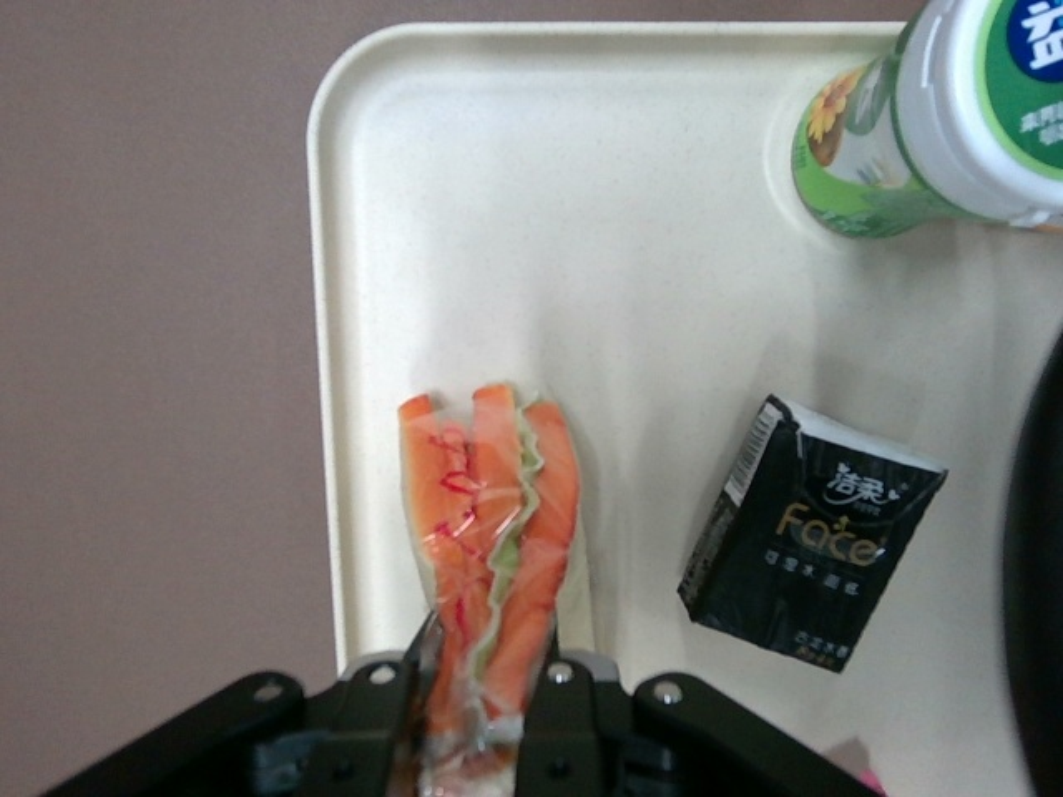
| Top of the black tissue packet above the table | 3 cm |
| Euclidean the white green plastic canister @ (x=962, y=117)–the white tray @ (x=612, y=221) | 10 cm |
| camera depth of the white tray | 20 cm |
